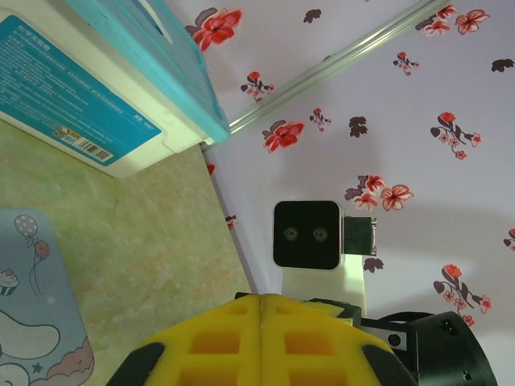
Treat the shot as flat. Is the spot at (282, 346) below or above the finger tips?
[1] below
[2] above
[1] below
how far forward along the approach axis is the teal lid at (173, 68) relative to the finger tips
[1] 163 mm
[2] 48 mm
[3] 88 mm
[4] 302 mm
[4] 302 mm
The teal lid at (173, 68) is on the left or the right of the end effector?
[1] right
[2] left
[2] left
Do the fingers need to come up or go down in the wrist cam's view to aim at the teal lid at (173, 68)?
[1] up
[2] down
[1] up
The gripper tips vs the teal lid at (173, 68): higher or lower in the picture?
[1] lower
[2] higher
[1] lower
